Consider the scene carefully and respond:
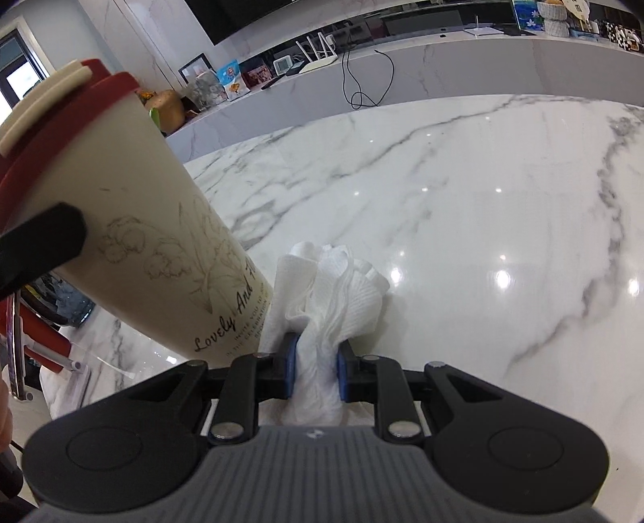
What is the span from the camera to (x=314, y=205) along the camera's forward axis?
27.0cm

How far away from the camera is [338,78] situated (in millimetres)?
1166

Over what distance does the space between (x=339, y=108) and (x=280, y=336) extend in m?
1.435

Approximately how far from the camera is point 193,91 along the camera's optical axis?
5.579 feet

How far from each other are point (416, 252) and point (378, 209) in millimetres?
57

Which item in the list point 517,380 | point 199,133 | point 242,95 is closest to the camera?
point 517,380

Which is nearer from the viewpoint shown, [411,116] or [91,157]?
[91,157]

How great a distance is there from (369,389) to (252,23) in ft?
5.696

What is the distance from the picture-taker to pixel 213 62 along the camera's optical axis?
1497 mm

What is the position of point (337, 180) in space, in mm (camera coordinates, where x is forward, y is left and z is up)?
(282, -20, 88)

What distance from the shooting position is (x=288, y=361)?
0.324 ft

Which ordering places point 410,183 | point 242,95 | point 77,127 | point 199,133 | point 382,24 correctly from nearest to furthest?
point 77,127, point 410,183, point 382,24, point 242,95, point 199,133

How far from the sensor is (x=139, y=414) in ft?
0.183

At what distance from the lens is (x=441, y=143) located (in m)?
0.253

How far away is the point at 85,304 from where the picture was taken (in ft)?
1.176

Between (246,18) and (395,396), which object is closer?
(395,396)

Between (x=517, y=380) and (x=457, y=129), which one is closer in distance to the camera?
(x=517, y=380)

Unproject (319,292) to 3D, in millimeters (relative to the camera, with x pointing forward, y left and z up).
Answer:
(131, -2, -9)

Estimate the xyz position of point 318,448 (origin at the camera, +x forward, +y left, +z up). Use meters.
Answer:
(0.052, -0.001, -0.034)

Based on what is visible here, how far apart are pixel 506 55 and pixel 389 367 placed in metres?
1.329

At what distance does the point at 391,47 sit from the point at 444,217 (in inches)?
49.45

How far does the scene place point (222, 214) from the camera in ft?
1.119

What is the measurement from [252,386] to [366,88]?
1.407 m
